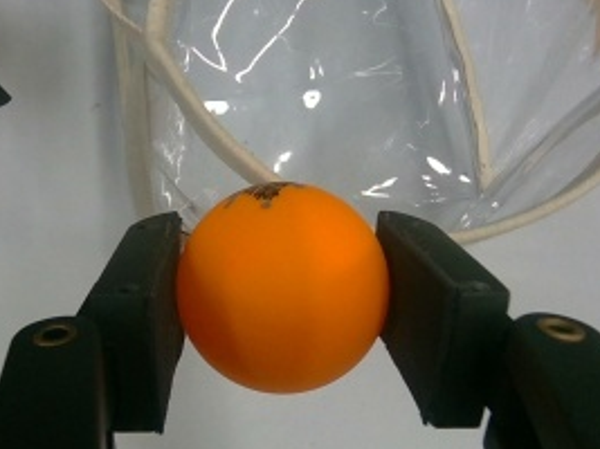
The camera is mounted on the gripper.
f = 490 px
I want the one farther from the camera, the orange ball located at (282, 288) or the bag located at (398, 95). Tell me briefly. Answer: That's the bag.
Looking at the orange ball located at (282, 288), how wide is it? Tell me briefly. Answer: Looks like 4 centimetres.
Next, the distance between the bag located at (398, 95) and the orange ball located at (282, 288). Tell me briefly. Answer: 30 centimetres
